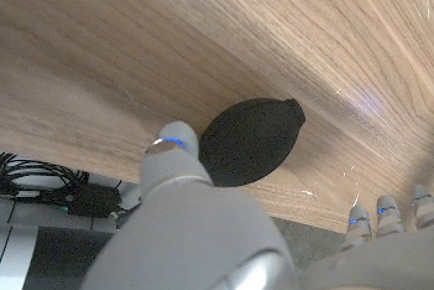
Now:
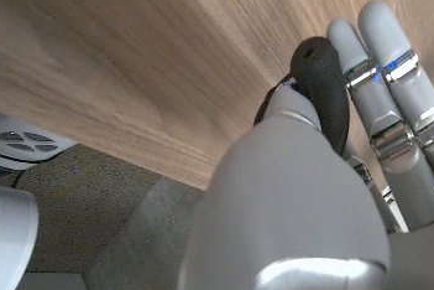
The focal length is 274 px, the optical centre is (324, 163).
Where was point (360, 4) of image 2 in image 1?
[390, 14]
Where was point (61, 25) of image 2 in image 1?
[152, 110]
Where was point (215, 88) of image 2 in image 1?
hidden
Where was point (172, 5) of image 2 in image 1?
[223, 71]
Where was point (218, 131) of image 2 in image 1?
hidden
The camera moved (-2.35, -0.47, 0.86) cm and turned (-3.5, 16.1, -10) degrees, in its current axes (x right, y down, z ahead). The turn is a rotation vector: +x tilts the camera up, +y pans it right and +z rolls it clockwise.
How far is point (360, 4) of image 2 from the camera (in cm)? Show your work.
Match in image 1: (390, 14)
Lens distortion: small, but non-square pixels can throw off triangulation
Estimated depth ≈ 27.2 cm
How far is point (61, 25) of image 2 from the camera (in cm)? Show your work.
Match in image 1: (152, 110)
Lens distortion: small, but non-square pixels can throw off triangulation
Estimated depth ≈ 13.3 cm
